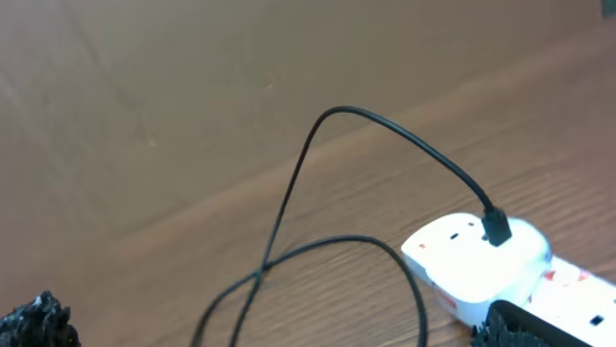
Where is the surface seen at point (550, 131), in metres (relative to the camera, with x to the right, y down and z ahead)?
(0.259, -0.045, 0.464)

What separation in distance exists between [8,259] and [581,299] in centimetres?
76.8

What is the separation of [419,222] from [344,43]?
30.2 centimetres

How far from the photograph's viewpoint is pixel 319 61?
1.984ft

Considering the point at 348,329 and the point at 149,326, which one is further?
the point at 149,326

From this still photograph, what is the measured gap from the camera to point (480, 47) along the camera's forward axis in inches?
24.88

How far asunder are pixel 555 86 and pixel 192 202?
53.1cm

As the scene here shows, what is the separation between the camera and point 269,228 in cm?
51.1

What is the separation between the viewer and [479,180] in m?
0.44

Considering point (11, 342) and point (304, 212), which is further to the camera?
point (304, 212)

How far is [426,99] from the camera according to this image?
0.65m

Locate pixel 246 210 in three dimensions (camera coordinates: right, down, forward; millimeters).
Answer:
(-85, 51, 574)

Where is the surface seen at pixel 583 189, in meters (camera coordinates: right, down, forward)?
(0.235, 0.014, 0.374)

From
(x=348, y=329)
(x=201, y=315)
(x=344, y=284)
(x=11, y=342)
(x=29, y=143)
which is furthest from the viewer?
(x=29, y=143)

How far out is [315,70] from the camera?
23.97 inches

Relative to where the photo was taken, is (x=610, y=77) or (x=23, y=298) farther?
(x=23, y=298)

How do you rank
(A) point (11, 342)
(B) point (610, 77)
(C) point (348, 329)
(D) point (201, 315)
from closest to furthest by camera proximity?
(A) point (11, 342)
(C) point (348, 329)
(D) point (201, 315)
(B) point (610, 77)

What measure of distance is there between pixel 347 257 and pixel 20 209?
0.53m

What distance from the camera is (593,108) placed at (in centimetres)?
46.9

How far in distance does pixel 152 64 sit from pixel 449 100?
0.43 meters

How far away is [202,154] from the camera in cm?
63.3

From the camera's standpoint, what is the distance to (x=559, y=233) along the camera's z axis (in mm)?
339

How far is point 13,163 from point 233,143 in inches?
13.01
